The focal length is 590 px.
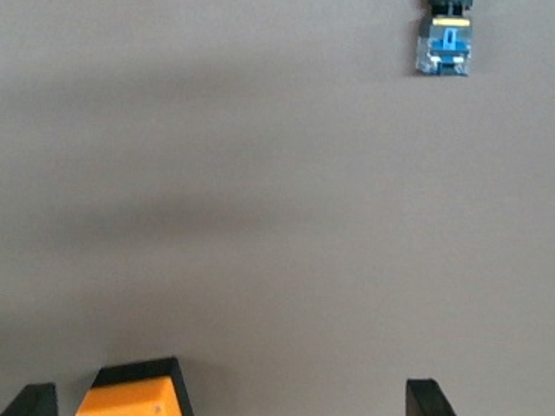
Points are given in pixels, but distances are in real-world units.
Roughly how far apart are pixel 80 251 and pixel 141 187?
78 millimetres

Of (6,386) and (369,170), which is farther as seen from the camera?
(6,386)

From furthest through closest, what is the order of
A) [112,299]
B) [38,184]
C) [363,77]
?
[112,299] > [38,184] > [363,77]

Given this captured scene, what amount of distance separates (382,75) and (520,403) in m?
0.308

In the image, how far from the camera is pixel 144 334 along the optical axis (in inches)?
19.97

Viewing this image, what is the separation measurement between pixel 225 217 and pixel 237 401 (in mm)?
170

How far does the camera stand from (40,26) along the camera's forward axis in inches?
16.87

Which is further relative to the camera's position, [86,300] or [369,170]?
[86,300]

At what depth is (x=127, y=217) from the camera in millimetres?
474

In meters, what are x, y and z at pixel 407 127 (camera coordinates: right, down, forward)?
(0.098, -0.061, 0.445)

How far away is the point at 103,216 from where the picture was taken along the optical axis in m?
0.475

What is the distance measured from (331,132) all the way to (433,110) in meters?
0.078

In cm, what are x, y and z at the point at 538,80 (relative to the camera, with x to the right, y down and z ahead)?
(19.2, -9.4, 43.0)

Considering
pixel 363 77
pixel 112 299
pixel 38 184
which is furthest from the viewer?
pixel 112 299

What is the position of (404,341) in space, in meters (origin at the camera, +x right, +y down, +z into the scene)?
(0.106, 0.112, 0.502)

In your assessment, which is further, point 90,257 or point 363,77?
point 90,257

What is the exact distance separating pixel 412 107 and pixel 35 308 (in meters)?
0.350

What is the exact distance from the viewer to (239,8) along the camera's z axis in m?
0.420

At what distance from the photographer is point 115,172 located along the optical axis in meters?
0.462

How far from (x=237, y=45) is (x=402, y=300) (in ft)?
0.798

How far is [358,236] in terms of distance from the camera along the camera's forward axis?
0.473 m

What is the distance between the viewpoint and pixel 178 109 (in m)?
0.445

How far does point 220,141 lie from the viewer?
452 mm
